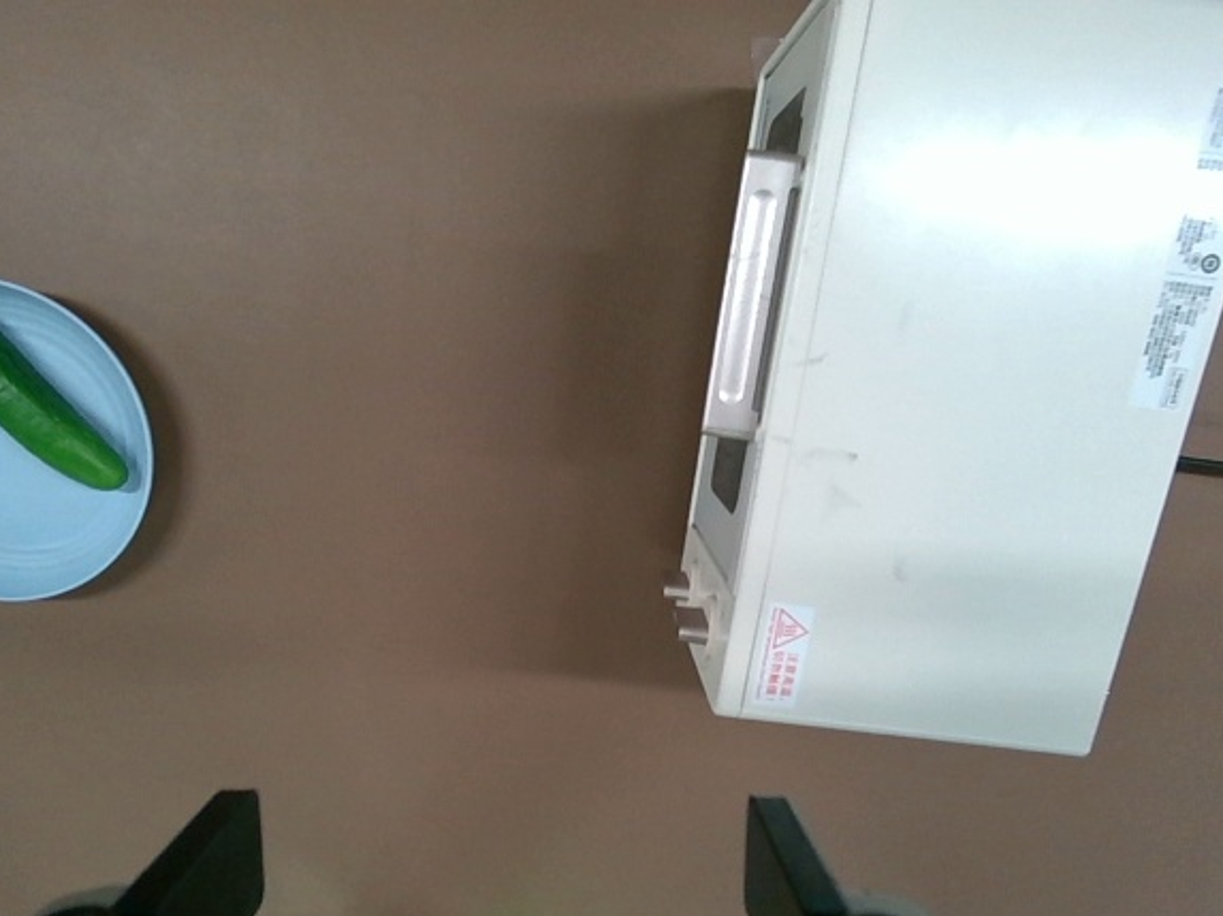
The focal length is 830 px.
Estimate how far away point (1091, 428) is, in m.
0.387
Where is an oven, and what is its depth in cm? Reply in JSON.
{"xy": [970, 364], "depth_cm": 38.0}
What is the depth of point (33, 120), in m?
0.541
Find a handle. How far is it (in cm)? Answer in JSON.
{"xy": [743, 302], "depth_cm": 39.0}
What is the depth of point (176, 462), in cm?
59.4
